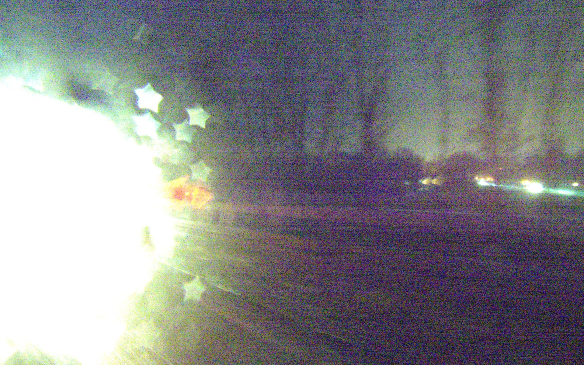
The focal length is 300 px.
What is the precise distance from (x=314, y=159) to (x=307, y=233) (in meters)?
7.87

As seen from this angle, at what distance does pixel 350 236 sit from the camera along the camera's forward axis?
69.0 feet

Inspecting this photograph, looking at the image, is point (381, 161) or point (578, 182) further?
point (578, 182)

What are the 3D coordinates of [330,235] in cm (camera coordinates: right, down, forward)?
(282, 349, 2002)

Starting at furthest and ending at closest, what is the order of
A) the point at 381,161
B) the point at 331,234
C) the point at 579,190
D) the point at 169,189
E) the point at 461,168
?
the point at 169,189 > the point at 461,168 > the point at 331,234 > the point at 579,190 > the point at 381,161

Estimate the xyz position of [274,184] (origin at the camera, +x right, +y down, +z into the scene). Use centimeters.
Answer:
(-104, 21, 2477)

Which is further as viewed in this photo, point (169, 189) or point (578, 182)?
point (169, 189)

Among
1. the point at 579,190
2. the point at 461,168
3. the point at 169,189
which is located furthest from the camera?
the point at 169,189

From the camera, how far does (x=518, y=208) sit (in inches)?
109

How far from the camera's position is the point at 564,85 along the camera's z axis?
6.17 meters

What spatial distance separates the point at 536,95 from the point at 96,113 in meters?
19.0

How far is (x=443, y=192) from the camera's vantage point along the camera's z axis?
53.8 ft

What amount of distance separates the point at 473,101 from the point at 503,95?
1.89 metres

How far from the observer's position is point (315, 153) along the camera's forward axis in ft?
79.0

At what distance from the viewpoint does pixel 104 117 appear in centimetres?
1695

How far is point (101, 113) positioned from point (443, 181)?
19.2 m

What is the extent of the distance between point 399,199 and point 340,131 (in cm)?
5490

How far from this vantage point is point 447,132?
1709cm

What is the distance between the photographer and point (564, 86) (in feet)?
20.3

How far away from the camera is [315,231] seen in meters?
20.5

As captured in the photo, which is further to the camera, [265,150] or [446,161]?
[265,150]

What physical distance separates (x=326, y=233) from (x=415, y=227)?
15681 mm

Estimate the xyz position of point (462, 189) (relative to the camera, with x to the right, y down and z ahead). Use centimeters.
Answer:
(1449, 65, 2512)
